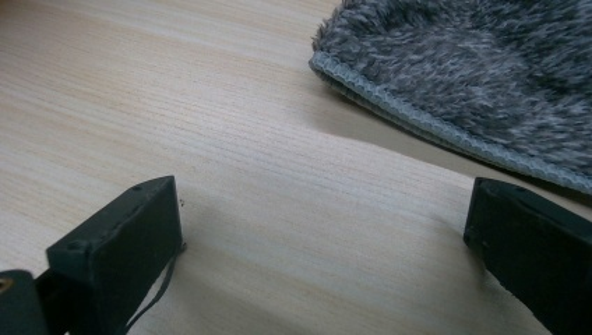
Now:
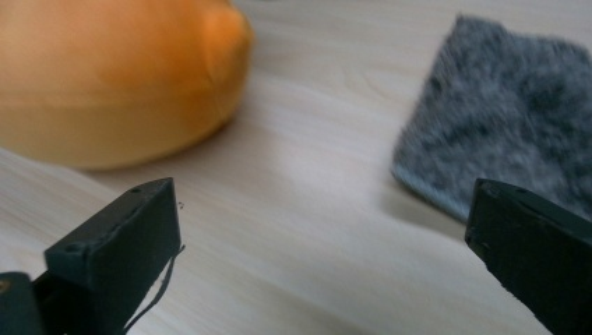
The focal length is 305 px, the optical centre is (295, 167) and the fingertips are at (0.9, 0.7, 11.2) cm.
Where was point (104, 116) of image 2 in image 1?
out of view
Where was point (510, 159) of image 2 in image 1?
[460, 48]
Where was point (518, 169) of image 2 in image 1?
[471, 58]
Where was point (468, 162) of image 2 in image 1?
[410, 52]
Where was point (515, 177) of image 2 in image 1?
[469, 67]
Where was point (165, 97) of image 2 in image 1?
out of view
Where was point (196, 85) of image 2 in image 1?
out of view
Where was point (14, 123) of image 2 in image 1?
out of view
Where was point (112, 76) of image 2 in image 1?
out of view
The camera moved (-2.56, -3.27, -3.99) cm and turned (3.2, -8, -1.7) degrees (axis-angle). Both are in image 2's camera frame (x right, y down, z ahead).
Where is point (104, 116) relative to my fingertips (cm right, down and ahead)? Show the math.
In image 1: out of view, so can't triangulate
Estimated depth ≈ 13.0 cm
Right of the camera ≈ -8.3 cm
Down from the camera ≈ -2.2 cm
Offset = (right, down, depth) − fingertips = (-8.3, -2.2, 13.0) − (0.9, 0.7, 11.2) = (-9.2, -2.9, 1.8) cm
Is that point where the fingertips would close? no
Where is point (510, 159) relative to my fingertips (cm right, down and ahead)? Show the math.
In image 1: (460, 48)
Lens distortion: small
Corrected for the turn = (460, 48) rotated by (-3.2, 8, 1.7) degrees = (519, 63)
Parallax in y = 63 − 159 = -96 px
Pixels from centre = 63 − 167 = -104 px
Depth = (focal length × move down − pixels from centre × move ahead) ÷ parallax = (305 × (-3.27) − (-104) × (-3.99)) ÷ (-96) = (-997.35 − 414.96) ÷ (-96) = -1412.31 ÷ (-96) = 14.7 cm
Right of the camera = (x − centre x) × depth ÷ focal length = (510 − 295) × 14.7 ÷ 305 = 10.4 cm
Down from the camera = (y − centre y) × depth ÷ focal length = (159 − 167) × 14.7 ÷ 305 = -0.4 cm
Offset = (right, down, depth) − fingertips = (10.4, -0.4, 14.7) − (0.9, 0.7, 11.2) = (9.5, -1.1, 3.5) cm
Is that point where the fingertips would close? no
